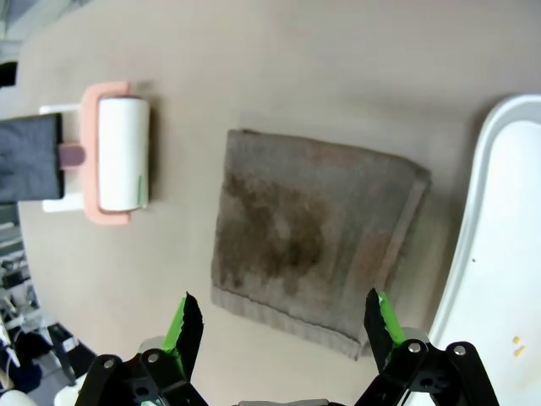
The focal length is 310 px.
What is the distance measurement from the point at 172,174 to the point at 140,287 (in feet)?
0.524

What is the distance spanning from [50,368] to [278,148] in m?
2.960

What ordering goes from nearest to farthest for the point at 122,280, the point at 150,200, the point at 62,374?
the point at 150,200
the point at 122,280
the point at 62,374

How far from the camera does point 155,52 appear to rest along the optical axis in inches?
11.01

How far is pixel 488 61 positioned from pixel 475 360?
0.641 feet

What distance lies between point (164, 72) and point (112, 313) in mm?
347

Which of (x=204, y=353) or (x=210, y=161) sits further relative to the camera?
(x=204, y=353)

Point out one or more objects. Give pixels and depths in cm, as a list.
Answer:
- cloth [313,238]: 23.2 cm
- counter [296,68]: 22.4 cm

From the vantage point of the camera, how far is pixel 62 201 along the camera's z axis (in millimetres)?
268

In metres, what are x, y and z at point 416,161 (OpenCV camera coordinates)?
(0.103, -0.033, 0.201)

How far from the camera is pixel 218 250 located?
0.905 feet

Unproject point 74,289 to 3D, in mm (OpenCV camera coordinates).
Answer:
(-344, 142, 453)

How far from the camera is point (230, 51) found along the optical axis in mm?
244

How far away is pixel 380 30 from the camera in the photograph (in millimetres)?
190

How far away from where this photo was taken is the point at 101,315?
426 millimetres

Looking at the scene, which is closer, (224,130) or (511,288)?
(511,288)

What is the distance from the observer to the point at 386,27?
0.616ft

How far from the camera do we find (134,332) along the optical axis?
0.390m
